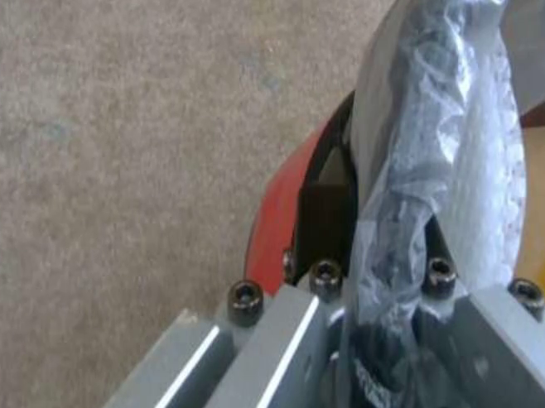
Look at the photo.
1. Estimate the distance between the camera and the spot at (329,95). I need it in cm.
55.0 centimetres
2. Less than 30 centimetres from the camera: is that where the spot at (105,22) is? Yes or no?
no
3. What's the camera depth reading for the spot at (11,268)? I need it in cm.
38.7 centimetres
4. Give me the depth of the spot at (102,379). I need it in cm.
36.8 centimetres
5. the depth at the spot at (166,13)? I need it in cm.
54.1 centimetres
